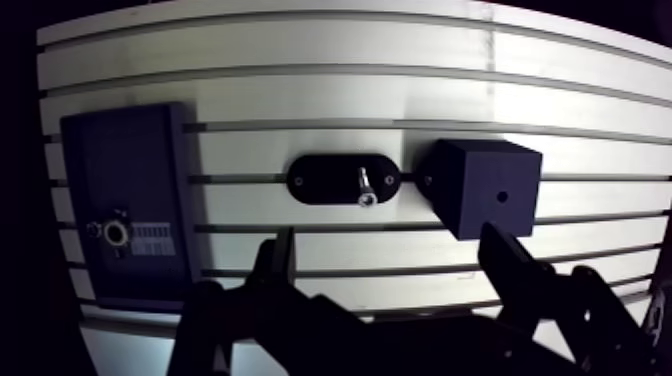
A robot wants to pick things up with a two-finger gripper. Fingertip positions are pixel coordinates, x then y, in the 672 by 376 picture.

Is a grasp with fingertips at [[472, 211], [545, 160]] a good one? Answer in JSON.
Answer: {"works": false, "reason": "finger_hits_object"}

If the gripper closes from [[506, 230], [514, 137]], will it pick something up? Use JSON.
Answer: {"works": true}

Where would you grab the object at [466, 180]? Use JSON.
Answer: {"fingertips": [[481, 219], [495, 131]]}

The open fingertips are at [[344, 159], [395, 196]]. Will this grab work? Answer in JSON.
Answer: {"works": true}

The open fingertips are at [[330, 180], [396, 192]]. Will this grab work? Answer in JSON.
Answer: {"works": true}

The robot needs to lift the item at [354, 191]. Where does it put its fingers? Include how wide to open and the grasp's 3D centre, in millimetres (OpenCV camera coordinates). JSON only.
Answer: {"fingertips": [[354, 219], [360, 149]], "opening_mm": 62, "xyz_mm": [31, -6, 332]}

